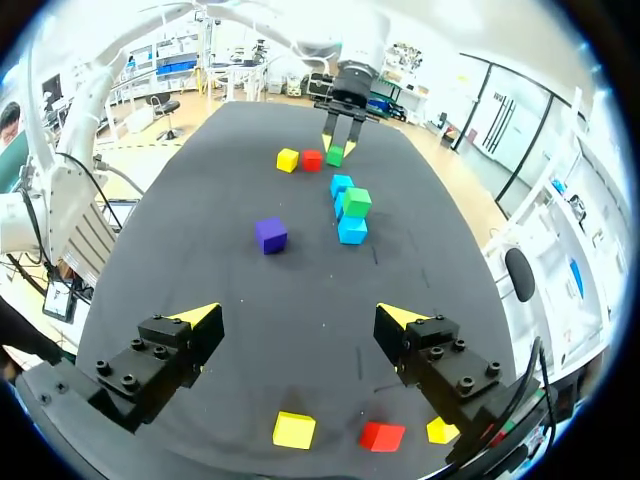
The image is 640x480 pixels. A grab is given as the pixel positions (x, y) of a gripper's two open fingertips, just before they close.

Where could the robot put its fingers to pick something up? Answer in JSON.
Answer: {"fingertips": [[250, 245], [288, 234]]}

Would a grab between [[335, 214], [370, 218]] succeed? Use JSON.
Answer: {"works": true}

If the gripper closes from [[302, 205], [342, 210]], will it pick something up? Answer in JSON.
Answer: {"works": false, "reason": "finger_hits_object"}

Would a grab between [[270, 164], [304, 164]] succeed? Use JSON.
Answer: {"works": false, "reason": "blocked"}

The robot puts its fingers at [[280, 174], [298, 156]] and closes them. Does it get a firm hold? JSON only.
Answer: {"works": true}

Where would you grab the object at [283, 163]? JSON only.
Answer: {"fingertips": [[276, 159], [299, 169]]}

